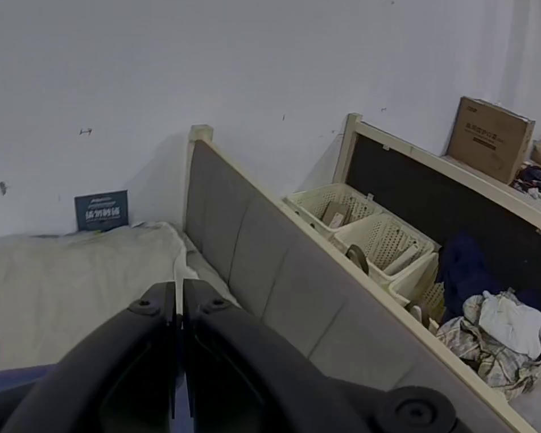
What's the spatial distance between the surface at (430, 9) and the surface at (322, 240)?
approx 1.651 m

What's the spatial distance between the surface at (194, 258) and the surface at (282, 36)?
approx 0.784 m

What's the spatial distance between the surface at (240, 50) and the surface at (162, 268)?
approx 0.711 m

what is distance of the surface at (240, 50) to the camera
0.939 m or so.

How far into the scene is the surface at (162, 268), counting from the camera?
Close to 0.852 m.

Which sits further from the lens, the surface at (282, 36) or the surface at (322, 240)?
Probably the surface at (282, 36).

